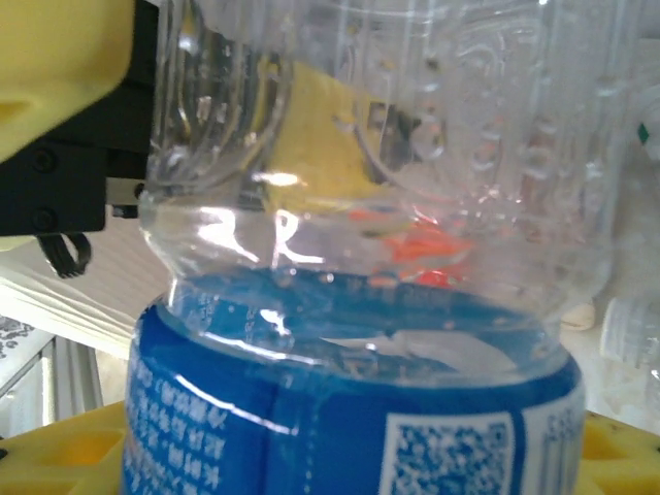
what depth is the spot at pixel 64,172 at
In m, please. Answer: Depth: 0.103 m.
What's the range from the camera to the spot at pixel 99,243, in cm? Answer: Around 38.2 cm.
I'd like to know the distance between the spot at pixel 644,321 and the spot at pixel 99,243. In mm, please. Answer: That's roughly 429 mm.
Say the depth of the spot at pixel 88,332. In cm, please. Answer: About 44.2 cm from the camera.
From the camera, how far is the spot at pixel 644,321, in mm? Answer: I'd estimate 229 mm.
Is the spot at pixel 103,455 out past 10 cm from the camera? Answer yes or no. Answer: no
